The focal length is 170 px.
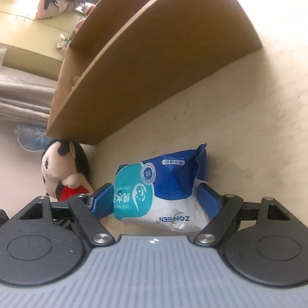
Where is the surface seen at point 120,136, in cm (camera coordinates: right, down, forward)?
(-7.0, -3.6, 36.4)

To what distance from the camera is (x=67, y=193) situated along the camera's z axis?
348mm

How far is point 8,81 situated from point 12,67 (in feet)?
1.307

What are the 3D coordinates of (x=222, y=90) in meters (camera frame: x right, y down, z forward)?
(0.090, -0.084, 0.211)

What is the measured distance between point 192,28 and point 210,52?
4.6cm

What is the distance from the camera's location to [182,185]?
6.22 inches

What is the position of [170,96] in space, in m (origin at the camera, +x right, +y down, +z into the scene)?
(0.026, -0.091, 0.275)

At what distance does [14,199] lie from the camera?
115.8cm

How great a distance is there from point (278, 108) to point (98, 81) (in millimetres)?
221

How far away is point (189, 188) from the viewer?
159 mm

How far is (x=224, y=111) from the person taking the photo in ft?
0.680

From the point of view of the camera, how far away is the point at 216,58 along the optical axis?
0.190 m

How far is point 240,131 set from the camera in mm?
189

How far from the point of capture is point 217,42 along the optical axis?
0.531 feet

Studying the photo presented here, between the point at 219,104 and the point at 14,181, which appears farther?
the point at 14,181

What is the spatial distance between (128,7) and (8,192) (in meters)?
1.593

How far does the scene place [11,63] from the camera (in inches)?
39.39

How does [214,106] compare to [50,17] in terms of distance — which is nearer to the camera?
[214,106]

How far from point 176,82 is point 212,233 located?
21.8 centimetres

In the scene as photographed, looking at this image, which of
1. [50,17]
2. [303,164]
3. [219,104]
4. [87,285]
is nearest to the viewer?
[87,285]

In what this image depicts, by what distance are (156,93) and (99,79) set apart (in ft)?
0.296

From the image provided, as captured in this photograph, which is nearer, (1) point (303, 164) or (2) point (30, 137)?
(1) point (303, 164)

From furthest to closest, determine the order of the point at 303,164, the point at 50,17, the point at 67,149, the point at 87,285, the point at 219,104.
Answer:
the point at 50,17 > the point at 67,149 > the point at 219,104 > the point at 303,164 > the point at 87,285
